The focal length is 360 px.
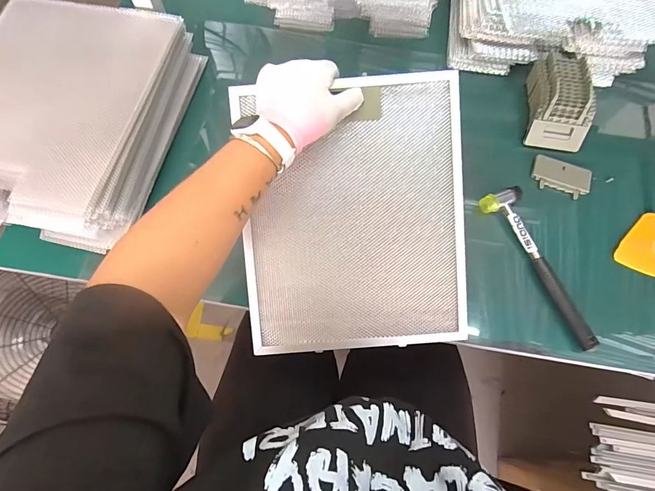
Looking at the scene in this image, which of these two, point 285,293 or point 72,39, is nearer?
point 285,293

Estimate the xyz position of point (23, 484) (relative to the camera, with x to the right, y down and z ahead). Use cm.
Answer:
(-15.5, 12.2, 18.4)

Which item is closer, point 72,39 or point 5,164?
point 5,164

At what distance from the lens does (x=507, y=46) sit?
586 millimetres

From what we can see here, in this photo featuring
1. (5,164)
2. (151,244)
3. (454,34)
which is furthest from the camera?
(454,34)

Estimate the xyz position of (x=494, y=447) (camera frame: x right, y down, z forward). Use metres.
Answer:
(0.501, 0.607, 1.084)

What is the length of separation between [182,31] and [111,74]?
0.432ft

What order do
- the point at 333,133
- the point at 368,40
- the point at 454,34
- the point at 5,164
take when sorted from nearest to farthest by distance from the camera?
1. the point at 333,133
2. the point at 5,164
3. the point at 454,34
4. the point at 368,40

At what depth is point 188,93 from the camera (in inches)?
22.80

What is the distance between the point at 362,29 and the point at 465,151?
31.0 cm

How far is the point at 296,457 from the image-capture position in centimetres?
24.8

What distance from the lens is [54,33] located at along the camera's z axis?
52.3 centimetres

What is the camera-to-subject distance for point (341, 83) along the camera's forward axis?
0.43 metres

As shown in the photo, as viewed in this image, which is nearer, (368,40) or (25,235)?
(25,235)

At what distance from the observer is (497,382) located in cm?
113.6

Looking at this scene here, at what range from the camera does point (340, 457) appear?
0.854 feet

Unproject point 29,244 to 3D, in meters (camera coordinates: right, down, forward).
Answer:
(-0.412, -0.001, 0.500)

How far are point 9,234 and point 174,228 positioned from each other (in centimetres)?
36.4

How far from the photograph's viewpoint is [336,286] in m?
0.48

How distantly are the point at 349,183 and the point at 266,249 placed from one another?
0.14m

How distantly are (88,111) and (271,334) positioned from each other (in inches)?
17.18

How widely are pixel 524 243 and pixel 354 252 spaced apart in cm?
25.1

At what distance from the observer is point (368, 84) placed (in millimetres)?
438
